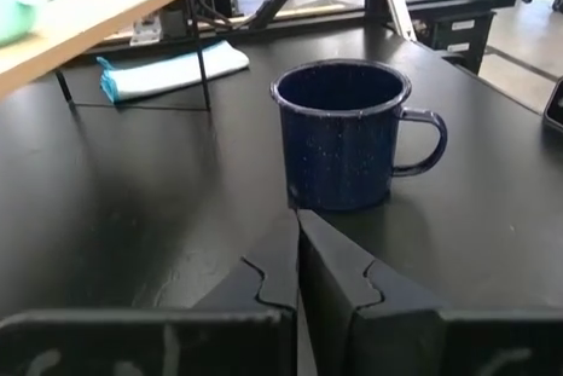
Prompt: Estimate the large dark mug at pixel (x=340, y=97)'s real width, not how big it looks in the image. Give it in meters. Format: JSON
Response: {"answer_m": 0.113}

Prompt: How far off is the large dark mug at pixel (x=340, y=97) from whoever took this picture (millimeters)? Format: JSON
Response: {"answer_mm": 329}

